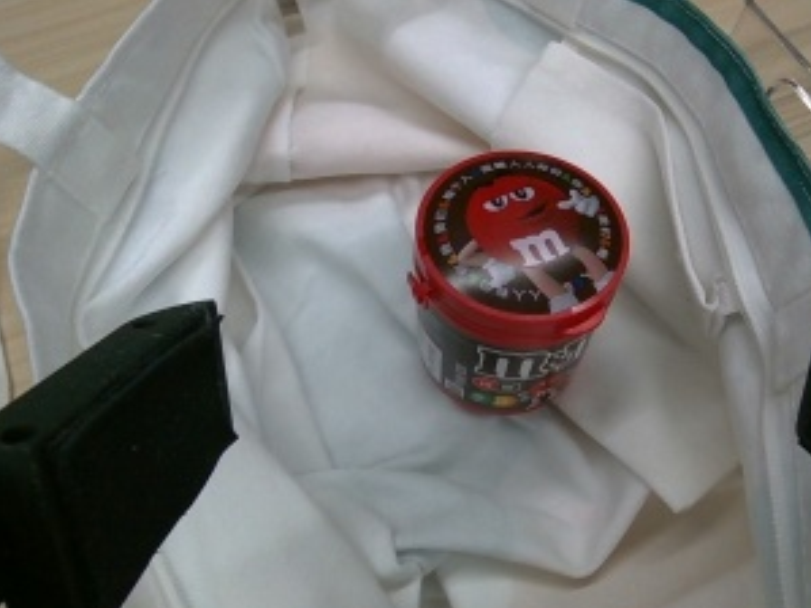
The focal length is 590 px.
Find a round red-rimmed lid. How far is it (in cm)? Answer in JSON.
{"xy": [522, 226], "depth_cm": 17.3}
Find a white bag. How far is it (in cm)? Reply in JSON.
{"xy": [625, 519], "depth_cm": 19.8}
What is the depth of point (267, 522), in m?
0.16
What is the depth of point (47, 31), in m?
0.32
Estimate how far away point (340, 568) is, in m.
0.16
